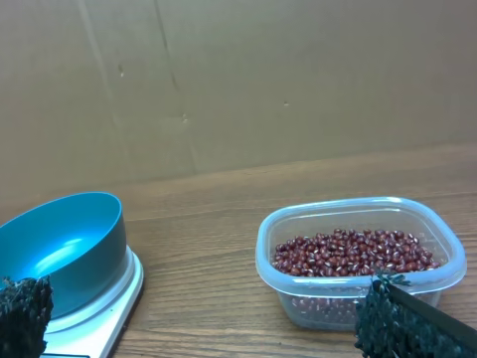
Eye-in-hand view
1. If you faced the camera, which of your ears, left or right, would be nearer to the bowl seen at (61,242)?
Right.
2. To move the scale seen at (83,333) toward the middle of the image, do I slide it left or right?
Right.
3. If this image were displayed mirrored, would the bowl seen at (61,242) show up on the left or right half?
Right.
